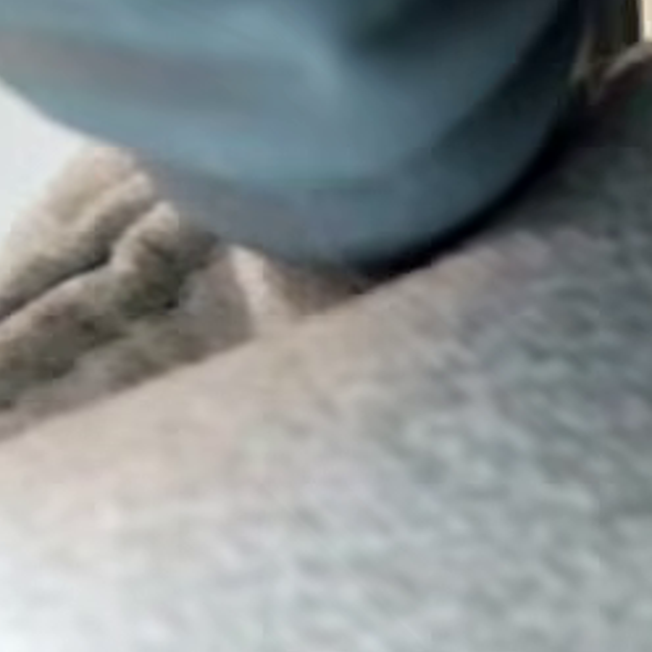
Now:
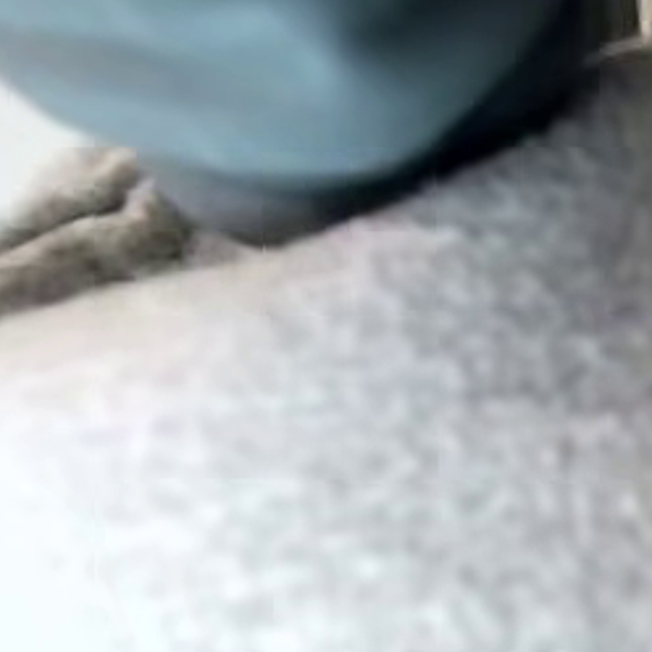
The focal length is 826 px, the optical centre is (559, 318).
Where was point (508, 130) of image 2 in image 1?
on the gripper
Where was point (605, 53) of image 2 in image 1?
on the gripper
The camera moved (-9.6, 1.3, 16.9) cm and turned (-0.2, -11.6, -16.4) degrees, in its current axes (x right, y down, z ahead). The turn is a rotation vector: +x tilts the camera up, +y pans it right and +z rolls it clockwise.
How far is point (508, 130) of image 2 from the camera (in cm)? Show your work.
Match in image 1: it moves with the camera, so can't triangulate
Estimated depth ≈ 7.1 cm
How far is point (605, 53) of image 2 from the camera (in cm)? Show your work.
Match in image 1: it moves with the camera, so can't triangulate
Estimated depth ≈ 7.9 cm
